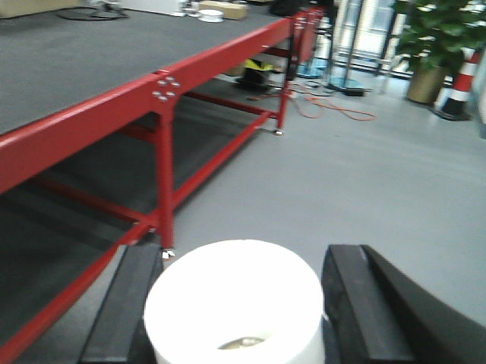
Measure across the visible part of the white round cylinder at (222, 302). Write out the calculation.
Real span: about 4.7 cm
Opposite edges: (146, 302), (322, 302)
Span in the image = 322 - 146 = 176 px
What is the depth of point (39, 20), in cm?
175.3
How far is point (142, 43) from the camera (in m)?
1.48
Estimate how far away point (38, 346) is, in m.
0.99
